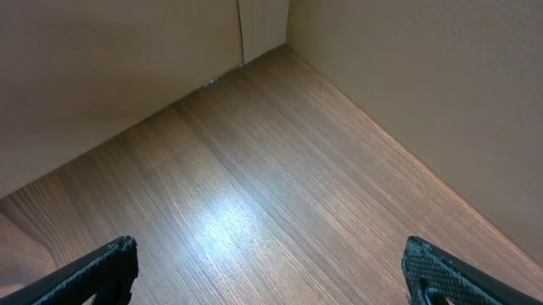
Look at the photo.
- How far does the spot at (271, 45) sit from the spot at (501, 174)? (Unit: centimetres) Leave out the unit.
= 47.8
- Give me the depth of the spot at (501, 174). (Unit: centimetres) Leave out the unit.
= 37.2
- I want to know how far the spot at (526, 126) is from the camera. (Unit: centimetres) Leave out the unit.
= 31.5
- Where along the depth axis is the spot at (202, 120), counting from the camera? (Unit: centimetres) Leave out the unit.
= 52.7
- Which one's further back, the spot at (476, 265) or the spot at (271, 45)?
= spot at (271, 45)
